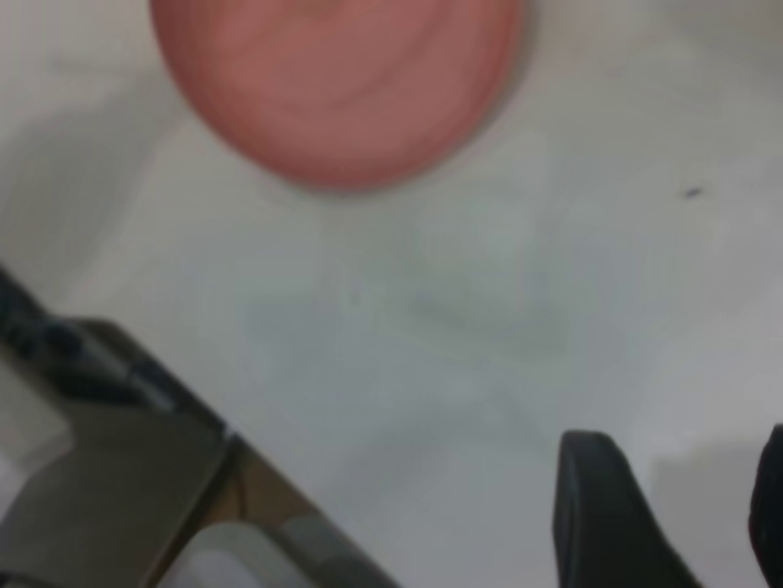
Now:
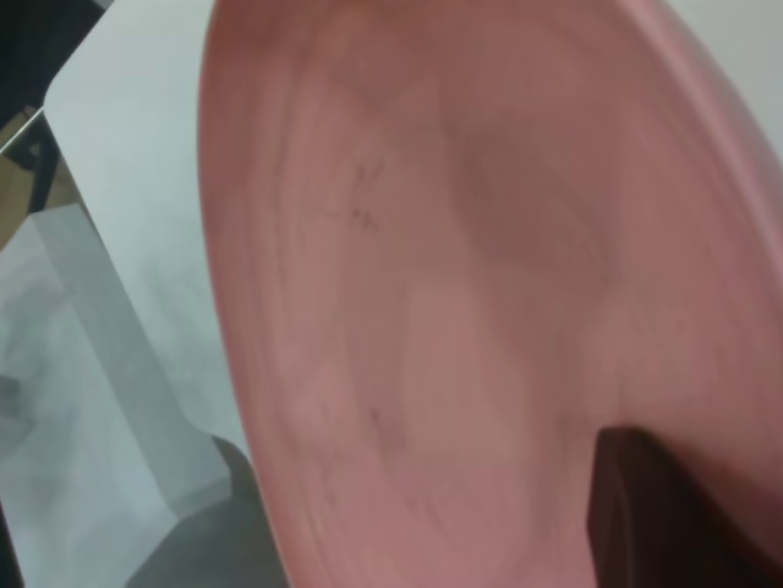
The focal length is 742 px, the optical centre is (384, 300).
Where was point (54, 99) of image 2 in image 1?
out of view
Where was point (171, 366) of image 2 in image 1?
[29, 269]
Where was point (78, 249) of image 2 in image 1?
out of view
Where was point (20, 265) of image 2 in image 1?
out of view
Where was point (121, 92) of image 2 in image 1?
out of view
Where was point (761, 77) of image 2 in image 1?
out of view
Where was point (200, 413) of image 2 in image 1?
[67, 299]
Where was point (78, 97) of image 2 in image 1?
out of view
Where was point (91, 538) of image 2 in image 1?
out of view
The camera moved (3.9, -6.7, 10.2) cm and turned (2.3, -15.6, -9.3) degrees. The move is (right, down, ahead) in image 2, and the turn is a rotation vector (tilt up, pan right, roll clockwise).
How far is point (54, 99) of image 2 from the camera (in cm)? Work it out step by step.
In image 1: out of view, so can't triangulate
Estimated depth ≈ 59.5 cm
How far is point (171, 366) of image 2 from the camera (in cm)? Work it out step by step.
In image 1: (29, 269)
Lens distortion: small
Without the rotation = (29, 269) rotated by (-2.3, 15.6, 9.3) degrees = (260, 264)
Shift in y = 264 - 366 = -102 px
Pixels from centre = 264 - 300 = -36 px
Depth = (focal length × move down - pixels from centre × move ahead) / shift = (742 × (-6.7) - (-36) × 10.2) / (-102) = (-4971.4 - (-367.2)) / (-102) = -4604.2 / (-102) = 45.1 cm
